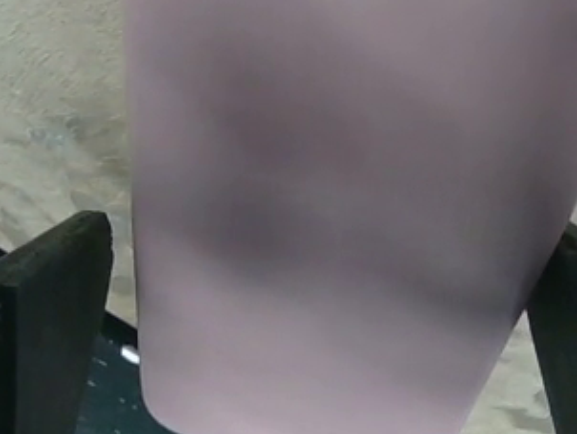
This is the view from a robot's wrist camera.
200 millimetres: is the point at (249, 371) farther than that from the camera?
no
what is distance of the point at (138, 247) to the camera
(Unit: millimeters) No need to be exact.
roughly 129 millimetres
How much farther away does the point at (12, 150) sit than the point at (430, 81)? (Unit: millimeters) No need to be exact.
roughly 60 millimetres
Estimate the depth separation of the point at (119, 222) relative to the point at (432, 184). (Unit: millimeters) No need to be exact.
roughly 60 millimetres
